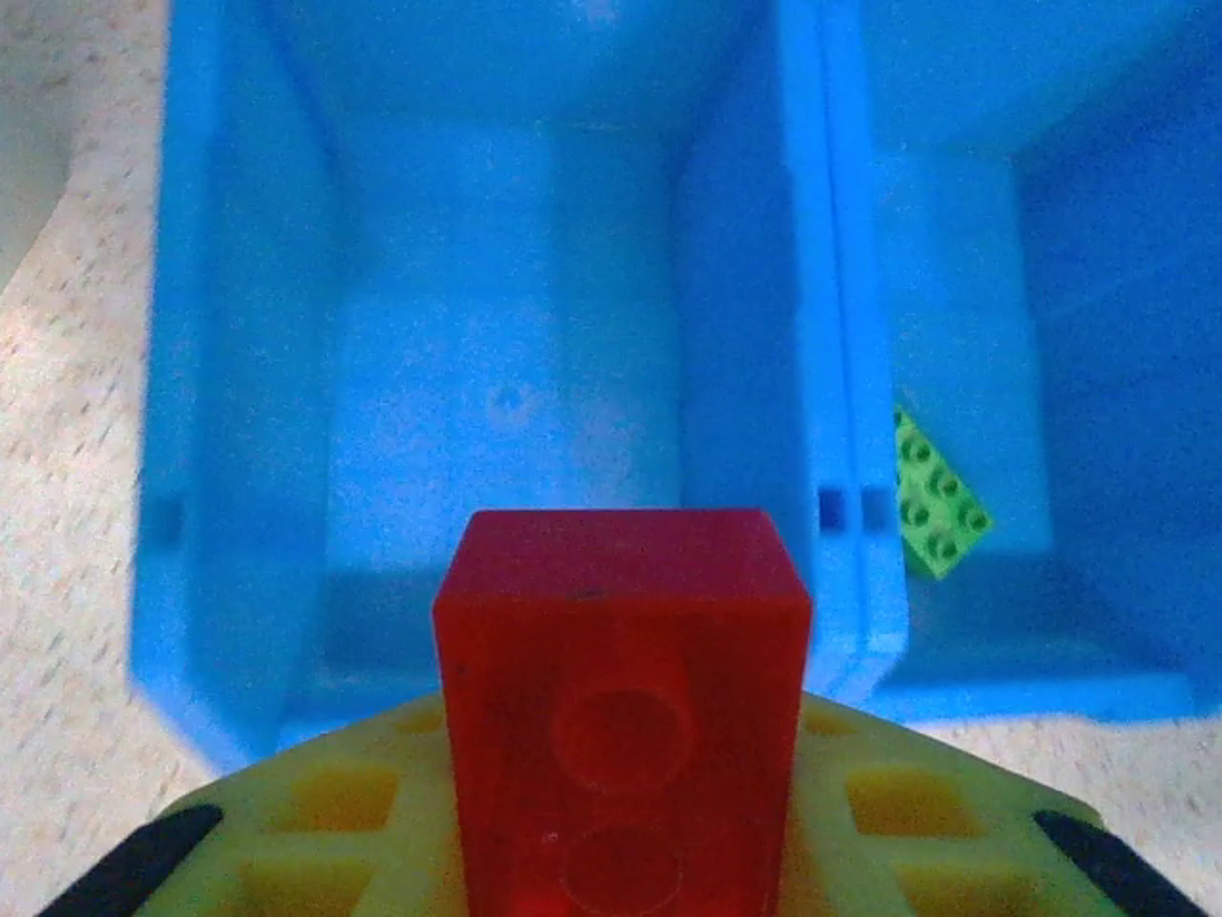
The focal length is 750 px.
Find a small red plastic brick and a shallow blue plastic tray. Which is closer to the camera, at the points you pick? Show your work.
Small red plastic brick: pixel (621, 648), depth ≈ 5.6 cm
Shallow blue plastic tray: pixel (499, 253), depth ≈ 27.6 cm
Compare the depths: 5.6 < 27.6
Closer: small red plastic brick
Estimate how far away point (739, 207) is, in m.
0.212
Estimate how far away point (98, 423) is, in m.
0.250
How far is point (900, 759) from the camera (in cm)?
7.1
